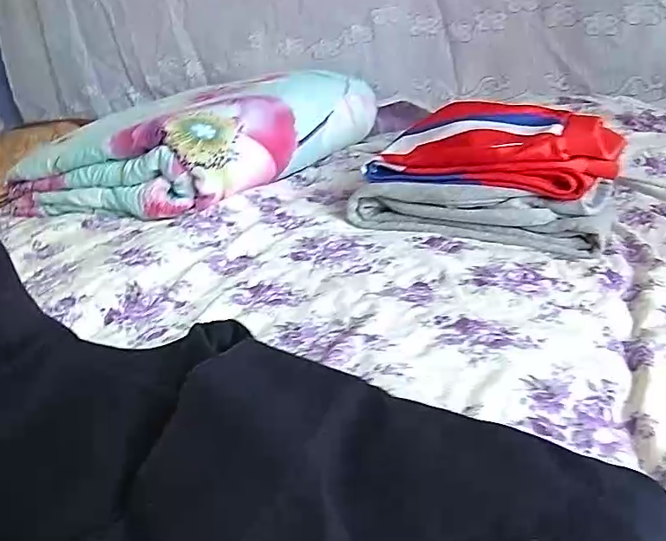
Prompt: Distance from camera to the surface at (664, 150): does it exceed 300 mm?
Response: yes

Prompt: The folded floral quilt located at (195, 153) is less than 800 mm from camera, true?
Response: yes

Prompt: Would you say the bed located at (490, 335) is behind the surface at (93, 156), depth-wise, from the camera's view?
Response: no

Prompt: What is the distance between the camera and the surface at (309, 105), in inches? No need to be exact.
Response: 28 in

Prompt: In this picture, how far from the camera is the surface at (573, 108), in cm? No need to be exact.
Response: 65 cm

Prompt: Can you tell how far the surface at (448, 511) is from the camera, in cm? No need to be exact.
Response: 16 cm

